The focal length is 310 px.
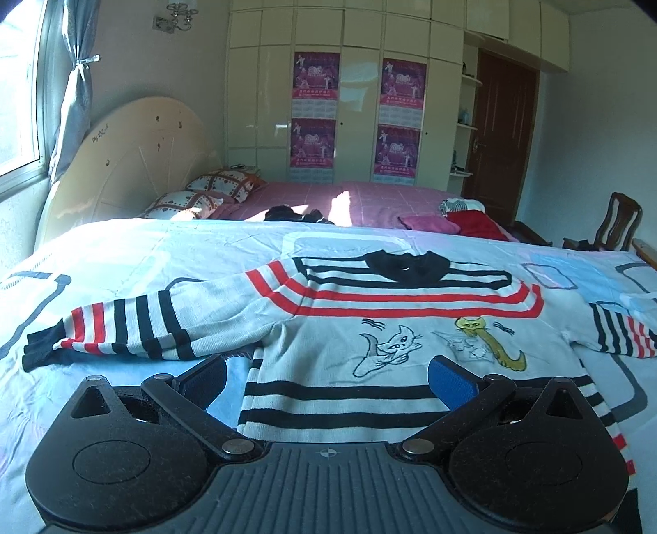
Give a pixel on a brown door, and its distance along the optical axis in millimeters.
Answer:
[505,135], 2818 millimeters

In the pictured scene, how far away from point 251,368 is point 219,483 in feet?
0.889

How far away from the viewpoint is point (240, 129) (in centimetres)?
246.3

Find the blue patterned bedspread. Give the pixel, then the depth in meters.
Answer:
[144,254], 0.523 meters

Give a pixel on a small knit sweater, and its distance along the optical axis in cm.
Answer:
(370, 328), 38.1 cm

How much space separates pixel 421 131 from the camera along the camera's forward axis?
8.102 ft

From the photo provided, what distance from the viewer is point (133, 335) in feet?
1.084

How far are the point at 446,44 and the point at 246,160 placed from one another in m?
2.154

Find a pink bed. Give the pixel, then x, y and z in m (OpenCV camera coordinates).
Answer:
(370, 197), at (0.248, -0.534, 1.828)

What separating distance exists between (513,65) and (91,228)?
392.7cm

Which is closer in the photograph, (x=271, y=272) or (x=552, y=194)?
(x=271, y=272)

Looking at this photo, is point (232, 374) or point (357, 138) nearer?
point (232, 374)

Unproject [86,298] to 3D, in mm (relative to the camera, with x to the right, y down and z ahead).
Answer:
(-388, 22, 384)

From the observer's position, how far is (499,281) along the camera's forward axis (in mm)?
484

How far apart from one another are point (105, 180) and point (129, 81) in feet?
1.836

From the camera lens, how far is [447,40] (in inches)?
76.78

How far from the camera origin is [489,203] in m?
3.267

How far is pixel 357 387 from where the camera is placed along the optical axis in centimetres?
29.7

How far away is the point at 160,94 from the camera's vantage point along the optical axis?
134.7cm

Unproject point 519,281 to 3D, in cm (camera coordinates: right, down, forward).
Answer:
(34.4, -0.7, 48.6)
